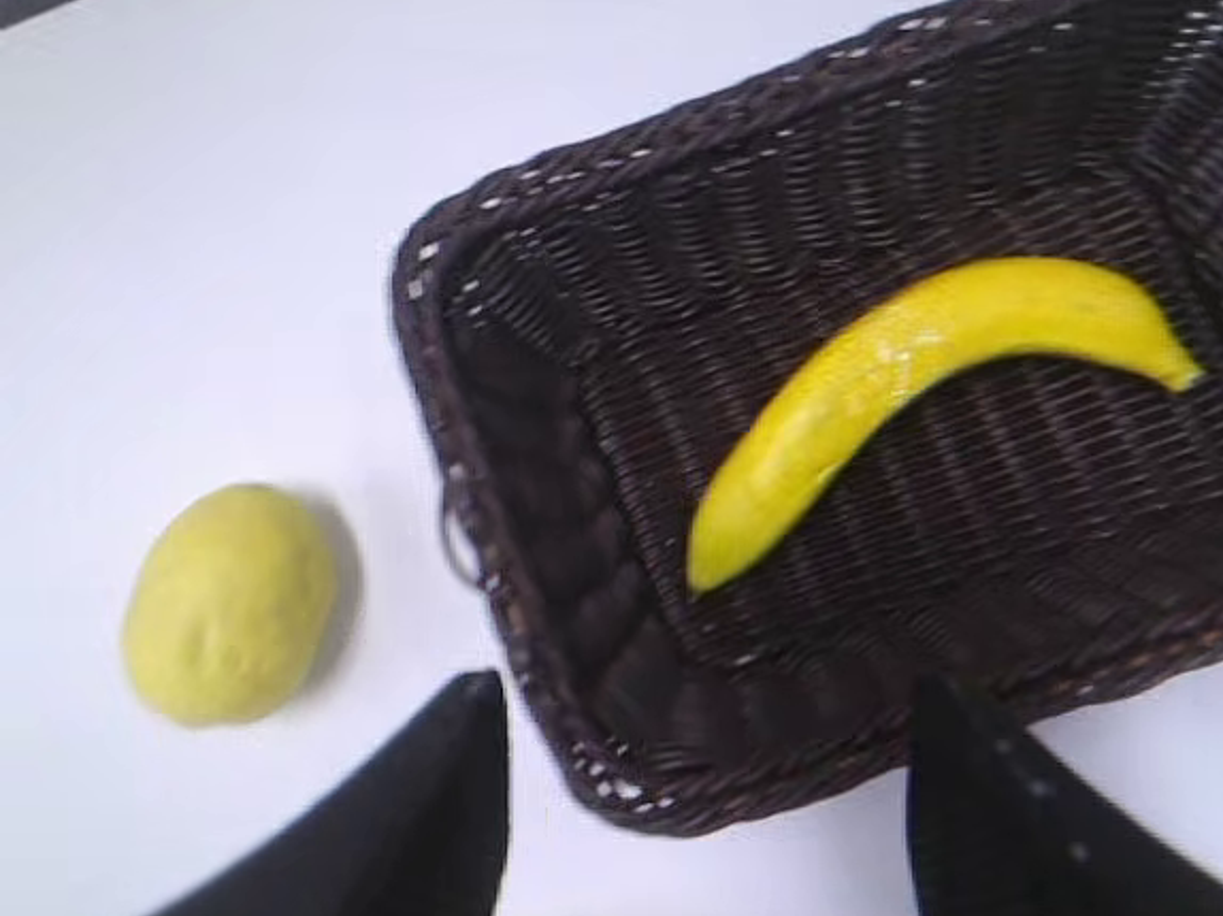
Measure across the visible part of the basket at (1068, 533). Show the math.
Physical size ≈ 20.8 cm
Edges: (835, 48), (1058, 712)
Size in the image = √((1058 − 835)² + (712 − 48)²) = 700 px
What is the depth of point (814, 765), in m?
0.29
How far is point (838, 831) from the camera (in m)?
0.38
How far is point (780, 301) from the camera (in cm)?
40.1
